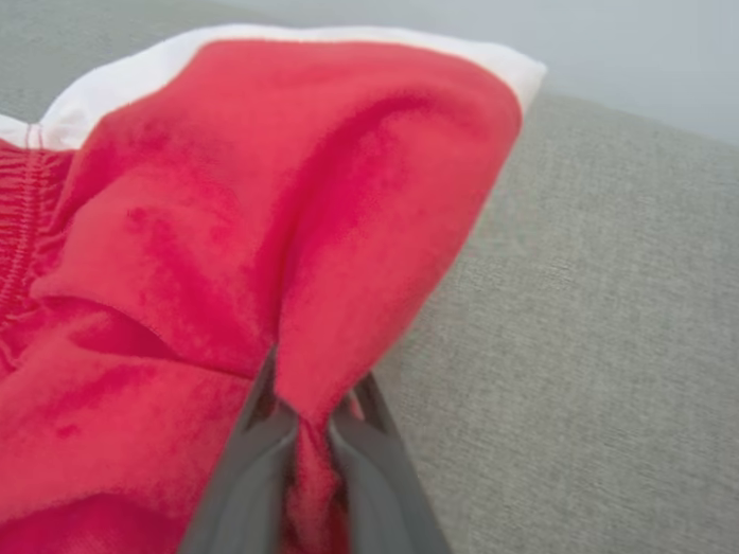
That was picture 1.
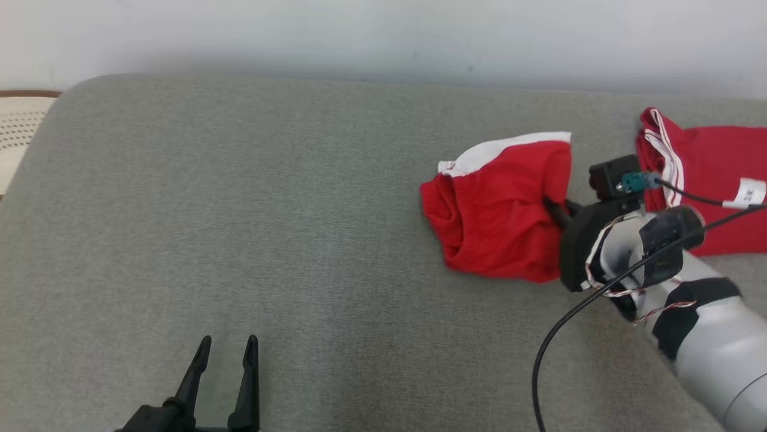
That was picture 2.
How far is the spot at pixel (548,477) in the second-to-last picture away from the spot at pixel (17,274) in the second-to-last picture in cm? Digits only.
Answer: 15.4
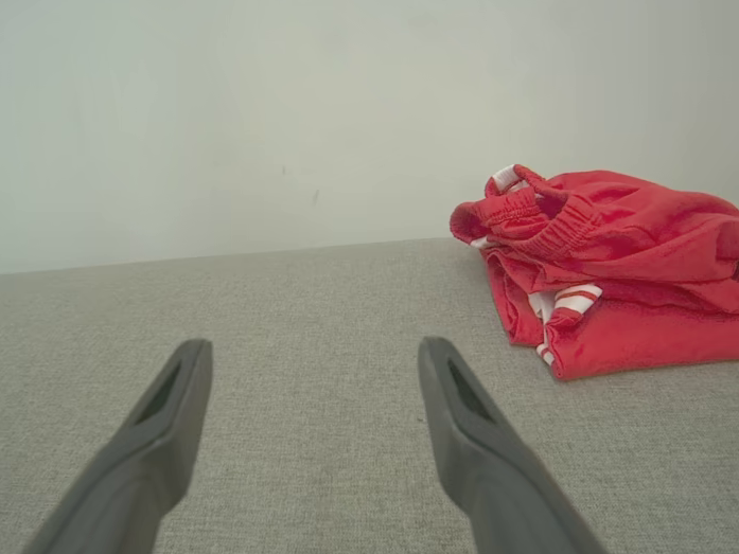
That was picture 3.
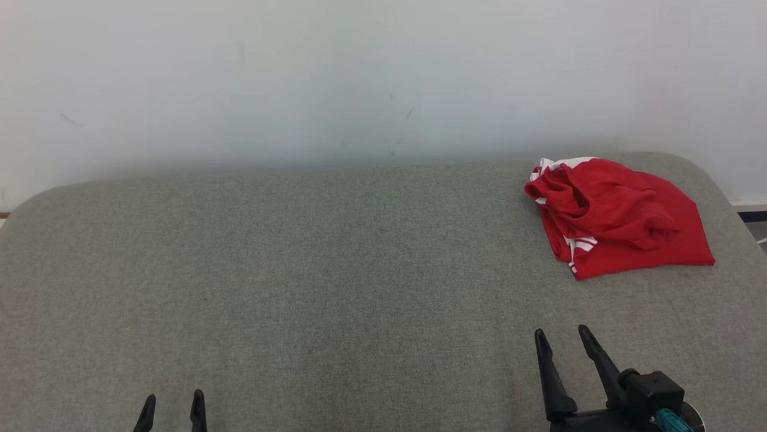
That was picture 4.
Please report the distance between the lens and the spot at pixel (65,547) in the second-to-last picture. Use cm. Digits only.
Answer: 5.9
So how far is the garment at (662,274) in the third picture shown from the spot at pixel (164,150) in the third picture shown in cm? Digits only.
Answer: 50.6
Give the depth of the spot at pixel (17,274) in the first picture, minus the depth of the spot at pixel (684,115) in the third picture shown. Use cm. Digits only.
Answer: -40.9
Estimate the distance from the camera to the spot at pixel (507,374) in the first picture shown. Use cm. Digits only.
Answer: 15.3
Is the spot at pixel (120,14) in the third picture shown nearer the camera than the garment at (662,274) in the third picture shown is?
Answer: no
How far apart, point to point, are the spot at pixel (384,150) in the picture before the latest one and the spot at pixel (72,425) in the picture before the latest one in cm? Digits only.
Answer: 41.4
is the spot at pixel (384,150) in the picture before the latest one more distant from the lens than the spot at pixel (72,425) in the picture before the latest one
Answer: yes
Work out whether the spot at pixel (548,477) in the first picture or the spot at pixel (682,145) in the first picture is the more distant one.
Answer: spot at pixel (682,145) in the first picture
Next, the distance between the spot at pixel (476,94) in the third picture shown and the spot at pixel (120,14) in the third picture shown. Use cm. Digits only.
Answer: 37.1
